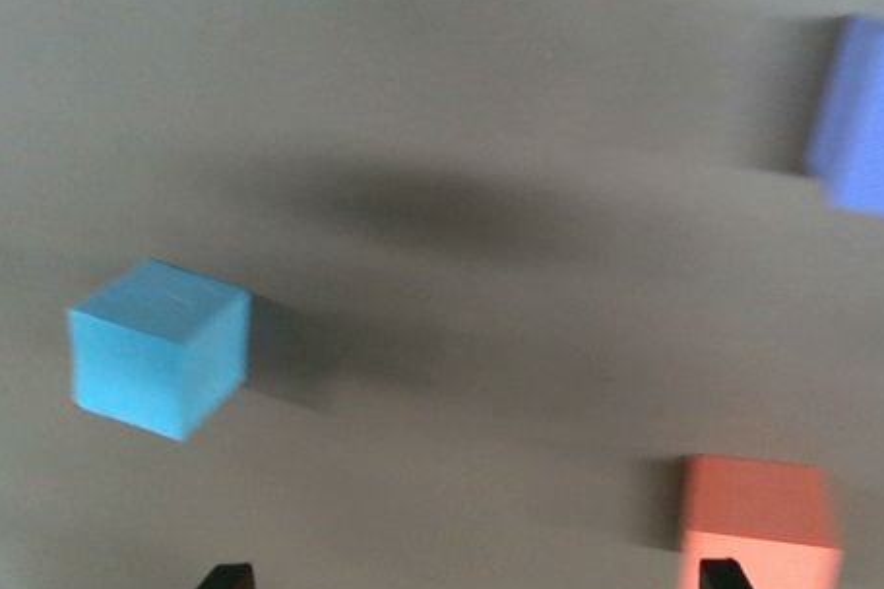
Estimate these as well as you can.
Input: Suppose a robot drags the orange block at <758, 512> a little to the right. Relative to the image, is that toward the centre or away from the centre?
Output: away from the centre
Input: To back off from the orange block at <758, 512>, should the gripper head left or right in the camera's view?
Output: left
